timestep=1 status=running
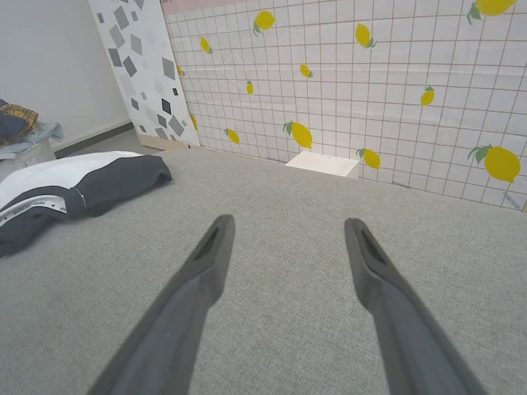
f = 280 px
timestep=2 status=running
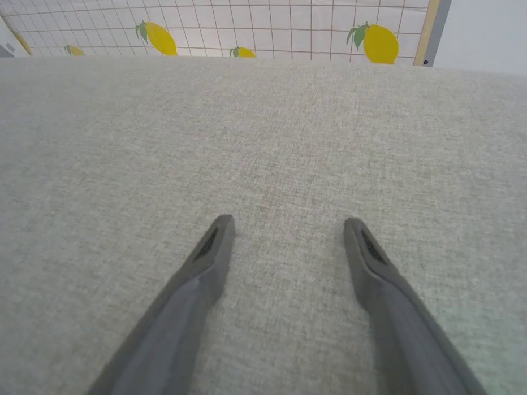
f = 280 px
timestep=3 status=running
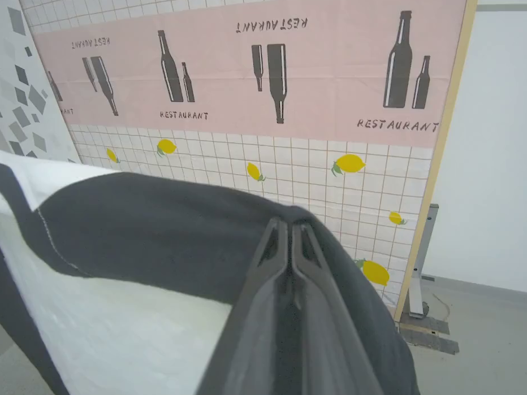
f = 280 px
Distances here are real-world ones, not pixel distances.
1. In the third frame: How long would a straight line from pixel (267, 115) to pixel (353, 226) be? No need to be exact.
39cm.
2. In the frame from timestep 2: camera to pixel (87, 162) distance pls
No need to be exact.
15cm.
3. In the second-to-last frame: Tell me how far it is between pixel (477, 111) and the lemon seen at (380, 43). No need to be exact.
58cm.
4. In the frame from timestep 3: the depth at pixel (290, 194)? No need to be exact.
83cm.
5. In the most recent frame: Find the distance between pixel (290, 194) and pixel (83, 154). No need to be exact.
88cm.
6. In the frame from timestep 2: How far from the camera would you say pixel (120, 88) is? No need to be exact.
21cm.
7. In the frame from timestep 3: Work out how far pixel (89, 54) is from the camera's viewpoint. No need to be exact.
89cm.
